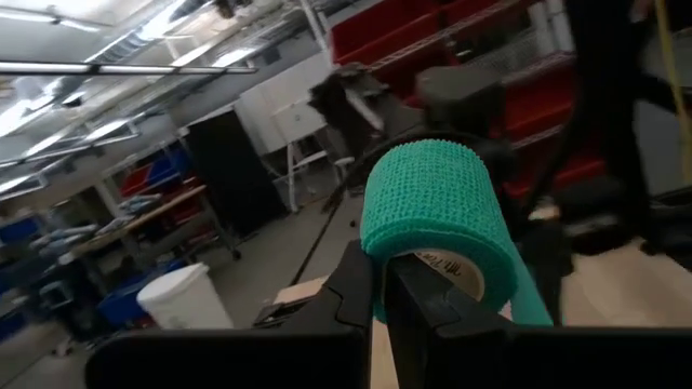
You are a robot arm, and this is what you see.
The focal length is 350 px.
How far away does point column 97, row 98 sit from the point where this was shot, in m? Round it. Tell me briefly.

Around 4.6 metres.

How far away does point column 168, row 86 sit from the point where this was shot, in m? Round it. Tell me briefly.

Depth: 4.9 metres.

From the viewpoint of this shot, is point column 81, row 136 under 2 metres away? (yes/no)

no

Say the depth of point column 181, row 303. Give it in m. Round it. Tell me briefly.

I'd estimate 2.2 metres.

